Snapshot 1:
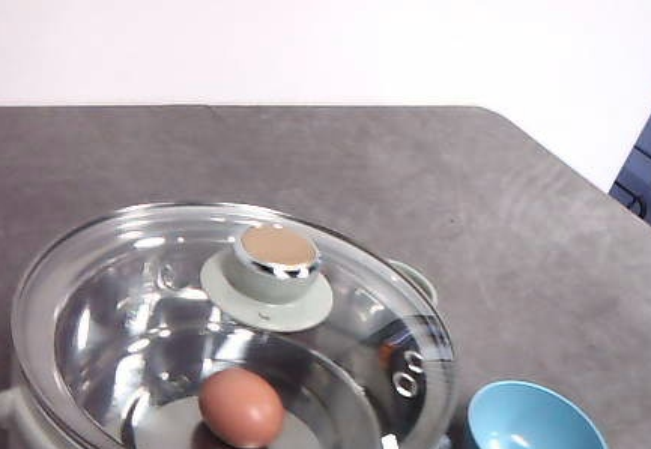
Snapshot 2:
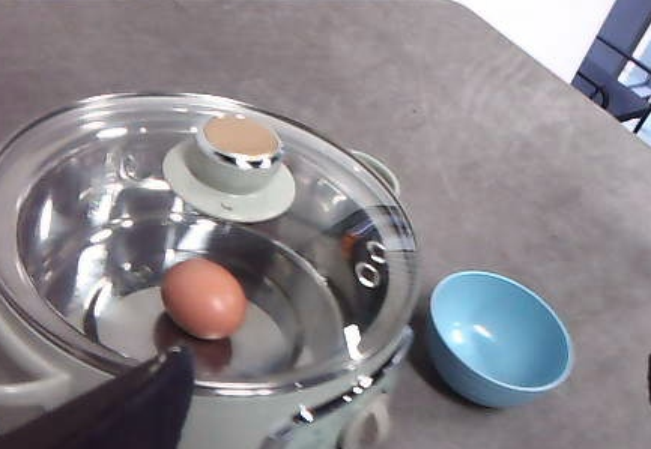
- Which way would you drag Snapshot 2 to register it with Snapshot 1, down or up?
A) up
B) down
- B)
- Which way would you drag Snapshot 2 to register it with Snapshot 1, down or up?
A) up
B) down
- B)
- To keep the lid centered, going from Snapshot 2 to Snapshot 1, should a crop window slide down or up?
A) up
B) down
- B)
